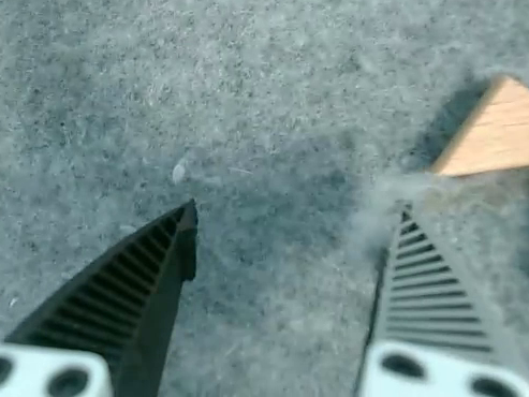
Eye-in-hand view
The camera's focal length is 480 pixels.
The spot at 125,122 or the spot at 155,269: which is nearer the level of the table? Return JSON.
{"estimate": "spot at 125,122"}
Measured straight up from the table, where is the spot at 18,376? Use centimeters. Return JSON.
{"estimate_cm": 7.6}
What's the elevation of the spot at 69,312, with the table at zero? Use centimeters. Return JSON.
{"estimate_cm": 5.8}
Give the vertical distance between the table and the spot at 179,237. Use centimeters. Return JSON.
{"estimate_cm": 3.0}
